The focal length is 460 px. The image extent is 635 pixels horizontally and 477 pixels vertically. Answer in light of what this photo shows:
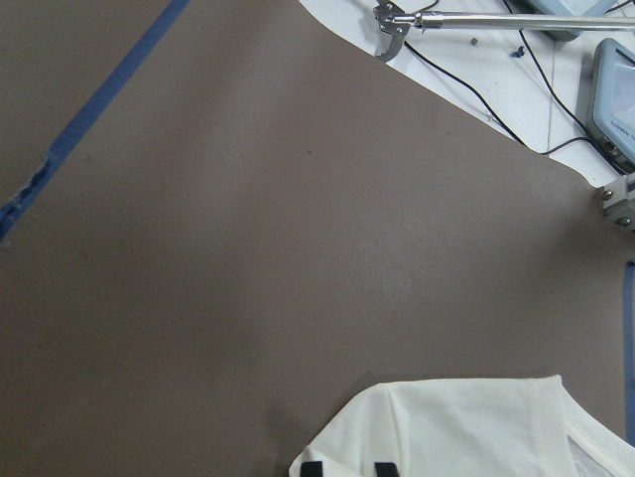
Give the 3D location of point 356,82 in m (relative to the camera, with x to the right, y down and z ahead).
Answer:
(0.029, -0.118, 0.344)

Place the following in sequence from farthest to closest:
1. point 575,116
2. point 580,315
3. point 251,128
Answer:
point 575,116 > point 580,315 > point 251,128

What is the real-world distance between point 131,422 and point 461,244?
0.23 metres

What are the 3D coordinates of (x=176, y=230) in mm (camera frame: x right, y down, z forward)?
(-76, -6, 247)

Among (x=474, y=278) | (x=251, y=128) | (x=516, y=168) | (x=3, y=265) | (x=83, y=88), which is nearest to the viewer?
(x=3, y=265)

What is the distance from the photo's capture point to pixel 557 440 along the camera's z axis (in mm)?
284

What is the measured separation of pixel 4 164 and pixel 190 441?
0.16 m

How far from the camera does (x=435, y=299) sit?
0.962 feet

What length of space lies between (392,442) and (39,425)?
0.17 metres

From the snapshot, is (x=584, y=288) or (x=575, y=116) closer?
(x=584, y=288)

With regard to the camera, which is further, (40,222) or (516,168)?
(516,168)

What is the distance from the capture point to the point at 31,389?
195 millimetres

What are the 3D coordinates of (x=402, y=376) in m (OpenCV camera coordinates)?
(0.048, 0.077, 0.264)

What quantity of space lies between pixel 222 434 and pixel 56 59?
22.4 centimetres

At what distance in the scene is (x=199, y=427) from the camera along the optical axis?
0.703 feet

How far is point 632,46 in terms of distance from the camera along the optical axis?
767mm

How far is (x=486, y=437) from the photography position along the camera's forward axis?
0.27m

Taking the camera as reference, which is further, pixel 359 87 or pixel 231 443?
pixel 359 87

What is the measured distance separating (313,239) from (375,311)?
5.6cm

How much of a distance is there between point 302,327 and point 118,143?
0.469ft

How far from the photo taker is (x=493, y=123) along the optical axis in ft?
1.83

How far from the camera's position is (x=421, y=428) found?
0.25 meters

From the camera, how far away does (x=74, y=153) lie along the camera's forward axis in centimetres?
24.3
